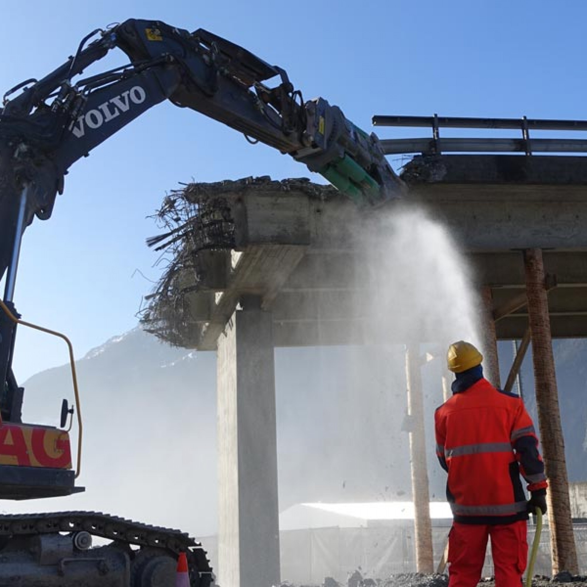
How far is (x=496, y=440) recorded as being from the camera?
5340 millimetres

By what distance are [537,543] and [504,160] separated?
7.23 metres

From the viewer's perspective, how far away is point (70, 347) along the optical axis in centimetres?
623

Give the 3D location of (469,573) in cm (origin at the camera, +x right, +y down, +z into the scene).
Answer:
(111, 176, 527)

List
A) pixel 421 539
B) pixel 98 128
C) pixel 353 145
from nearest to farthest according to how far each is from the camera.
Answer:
pixel 98 128 < pixel 353 145 < pixel 421 539

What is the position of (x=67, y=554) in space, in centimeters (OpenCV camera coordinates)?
(-168, 195, 626)

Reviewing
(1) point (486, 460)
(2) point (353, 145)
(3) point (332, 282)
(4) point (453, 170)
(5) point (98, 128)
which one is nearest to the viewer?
(1) point (486, 460)

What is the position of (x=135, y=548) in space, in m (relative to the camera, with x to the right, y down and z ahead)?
(-1.42, 2.28, 7.52)

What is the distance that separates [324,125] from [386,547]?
2235 centimetres

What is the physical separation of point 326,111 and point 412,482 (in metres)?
11.2

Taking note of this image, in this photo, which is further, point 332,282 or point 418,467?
point 418,467

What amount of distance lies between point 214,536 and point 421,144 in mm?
27130

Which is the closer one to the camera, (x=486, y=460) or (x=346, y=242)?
(x=486, y=460)

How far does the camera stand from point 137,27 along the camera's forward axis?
784 centimetres

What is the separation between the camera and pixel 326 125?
9.41 metres

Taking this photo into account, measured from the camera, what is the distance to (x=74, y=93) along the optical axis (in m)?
6.93

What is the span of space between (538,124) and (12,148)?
7.99 metres

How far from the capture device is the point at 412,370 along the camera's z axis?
62.6 ft

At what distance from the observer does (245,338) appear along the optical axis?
41.5ft

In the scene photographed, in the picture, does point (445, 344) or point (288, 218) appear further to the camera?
point (445, 344)

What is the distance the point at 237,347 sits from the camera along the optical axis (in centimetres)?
1260

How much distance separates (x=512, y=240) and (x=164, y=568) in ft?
25.1

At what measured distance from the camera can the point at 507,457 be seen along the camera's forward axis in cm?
533
